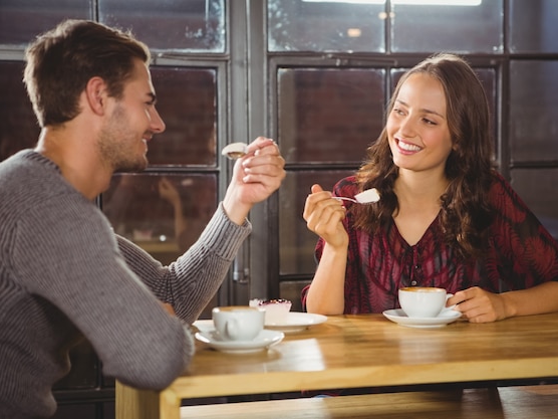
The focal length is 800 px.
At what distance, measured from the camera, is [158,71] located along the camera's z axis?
9.22ft

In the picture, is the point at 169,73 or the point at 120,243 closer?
the point at 120,243

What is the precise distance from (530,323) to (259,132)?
4.30 ft

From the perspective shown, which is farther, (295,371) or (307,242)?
(307,242)

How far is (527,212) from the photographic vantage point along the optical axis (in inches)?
88.0

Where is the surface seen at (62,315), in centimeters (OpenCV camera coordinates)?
(-40, 19, 147)

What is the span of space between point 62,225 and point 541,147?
2.21 m

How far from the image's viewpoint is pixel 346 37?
289cm

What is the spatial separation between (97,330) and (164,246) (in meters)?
1.61

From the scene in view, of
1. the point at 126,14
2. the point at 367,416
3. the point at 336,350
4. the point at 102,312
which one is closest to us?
the point at 102,312

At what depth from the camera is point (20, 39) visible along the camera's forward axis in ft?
8.91

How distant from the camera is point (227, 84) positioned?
9.29ft

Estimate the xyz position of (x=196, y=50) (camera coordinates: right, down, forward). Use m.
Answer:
(-0.29, -0.56, 2.81)

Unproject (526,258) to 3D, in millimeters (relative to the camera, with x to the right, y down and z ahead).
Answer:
(684, 136, 2190)

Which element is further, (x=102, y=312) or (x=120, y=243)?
(x=120, y=243)

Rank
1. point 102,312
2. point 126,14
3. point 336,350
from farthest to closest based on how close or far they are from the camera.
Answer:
point 126,14 → point 336,350 → point 102,312

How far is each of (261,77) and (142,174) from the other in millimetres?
545

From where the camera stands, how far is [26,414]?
4.69 feet

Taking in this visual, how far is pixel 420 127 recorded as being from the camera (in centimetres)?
225

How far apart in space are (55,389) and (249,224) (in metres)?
1.24

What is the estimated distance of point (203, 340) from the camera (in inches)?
59.3

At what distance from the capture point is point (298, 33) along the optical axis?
2855 mm

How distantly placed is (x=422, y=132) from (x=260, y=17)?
86 cm
